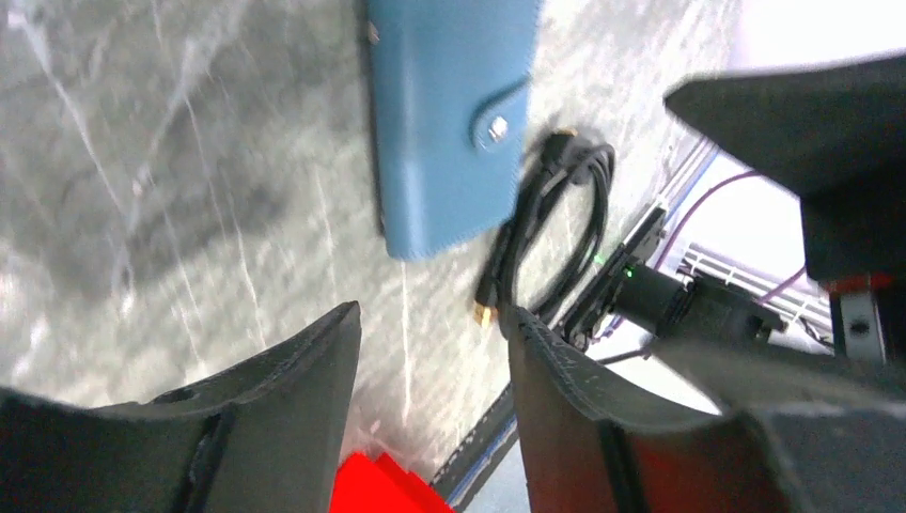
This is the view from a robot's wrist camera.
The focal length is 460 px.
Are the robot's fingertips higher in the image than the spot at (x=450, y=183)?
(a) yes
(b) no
b
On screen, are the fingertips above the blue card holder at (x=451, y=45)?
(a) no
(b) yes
a
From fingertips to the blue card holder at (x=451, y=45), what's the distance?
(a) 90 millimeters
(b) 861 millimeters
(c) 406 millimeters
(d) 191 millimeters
a
